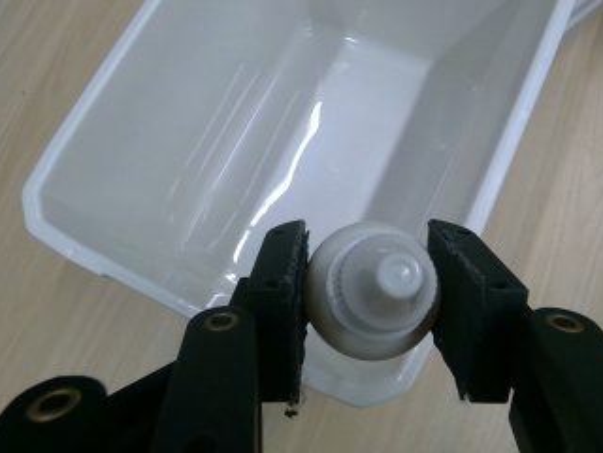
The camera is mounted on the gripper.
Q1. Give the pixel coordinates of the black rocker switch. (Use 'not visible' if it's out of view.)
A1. not visible

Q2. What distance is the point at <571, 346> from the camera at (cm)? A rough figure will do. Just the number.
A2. 6

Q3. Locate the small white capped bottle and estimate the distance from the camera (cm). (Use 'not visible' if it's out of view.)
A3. <372, 287>, 8 cm

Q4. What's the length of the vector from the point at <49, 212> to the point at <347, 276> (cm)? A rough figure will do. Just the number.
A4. 16

